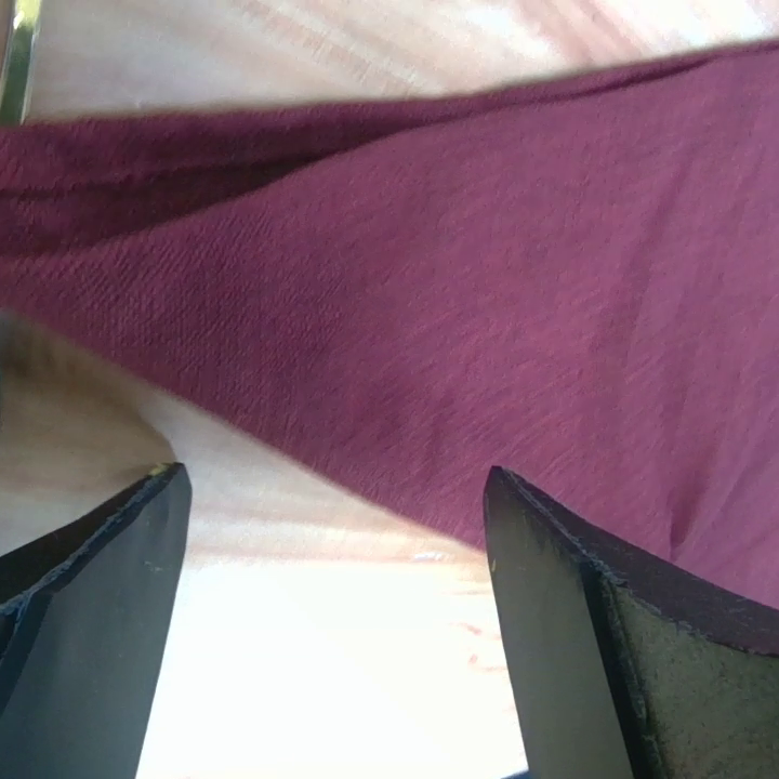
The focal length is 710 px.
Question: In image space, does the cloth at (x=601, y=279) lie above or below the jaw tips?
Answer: Above

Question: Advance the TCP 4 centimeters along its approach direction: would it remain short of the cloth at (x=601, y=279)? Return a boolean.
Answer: True

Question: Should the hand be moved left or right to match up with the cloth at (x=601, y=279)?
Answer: Right

